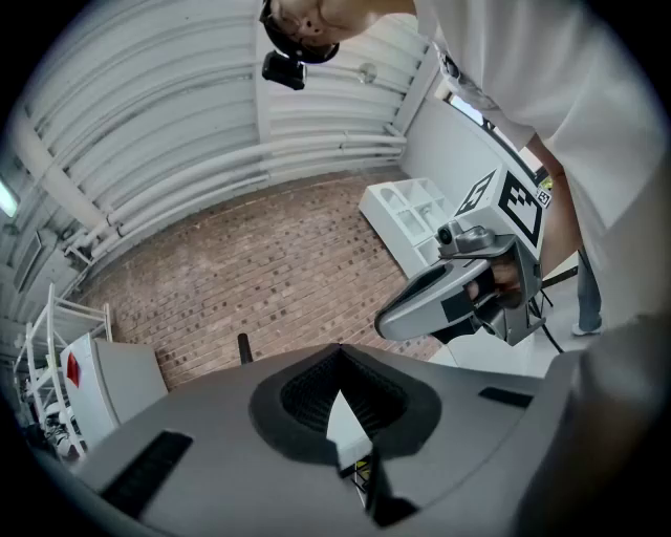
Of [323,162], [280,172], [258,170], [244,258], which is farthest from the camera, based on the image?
[323,162]

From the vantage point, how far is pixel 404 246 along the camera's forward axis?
1.25 meters

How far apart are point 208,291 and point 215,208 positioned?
2.770ft

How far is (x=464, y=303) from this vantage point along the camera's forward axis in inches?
3.85

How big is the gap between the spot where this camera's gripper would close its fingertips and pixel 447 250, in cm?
14.7

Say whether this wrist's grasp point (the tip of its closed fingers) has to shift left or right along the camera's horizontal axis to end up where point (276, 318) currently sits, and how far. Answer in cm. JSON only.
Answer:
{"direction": "left", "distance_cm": 44.6}

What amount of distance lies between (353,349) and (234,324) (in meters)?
1.19

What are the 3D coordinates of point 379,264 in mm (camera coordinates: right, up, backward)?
(368, 8, -1413)

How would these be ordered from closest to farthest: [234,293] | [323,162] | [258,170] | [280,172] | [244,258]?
[234,293]
[244,258]
[258,170]
[280,172]
[323,162]

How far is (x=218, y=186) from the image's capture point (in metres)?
1.16

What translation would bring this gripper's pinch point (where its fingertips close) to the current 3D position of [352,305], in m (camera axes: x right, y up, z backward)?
(0.104, -0.259, -1.100)

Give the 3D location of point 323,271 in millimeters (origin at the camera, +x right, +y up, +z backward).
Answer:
(-120, -44, -1271)

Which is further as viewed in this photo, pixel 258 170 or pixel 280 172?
pixel 280 172

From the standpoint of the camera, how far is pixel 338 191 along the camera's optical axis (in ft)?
5.56

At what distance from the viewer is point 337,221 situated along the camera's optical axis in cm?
150.8

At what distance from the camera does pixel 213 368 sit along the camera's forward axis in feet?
2.64

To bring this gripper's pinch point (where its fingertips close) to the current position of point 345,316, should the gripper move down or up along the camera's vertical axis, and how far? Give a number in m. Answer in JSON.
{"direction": "down", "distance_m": 0.328}

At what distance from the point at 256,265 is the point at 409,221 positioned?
131.7 centimetres

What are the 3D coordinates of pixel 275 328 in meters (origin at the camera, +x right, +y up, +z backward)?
(-0.439, -0.440, -1.019)

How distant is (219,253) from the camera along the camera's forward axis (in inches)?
44.47

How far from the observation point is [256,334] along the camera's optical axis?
3.197 feet

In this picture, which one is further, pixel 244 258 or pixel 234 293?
pixel 244 258

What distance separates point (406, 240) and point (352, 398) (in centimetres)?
126.8

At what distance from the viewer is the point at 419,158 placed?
1.92 metres

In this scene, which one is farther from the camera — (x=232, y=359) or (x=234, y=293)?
(x=234, y=293)

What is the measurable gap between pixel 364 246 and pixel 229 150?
1649mm

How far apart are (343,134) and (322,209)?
0.88 metres
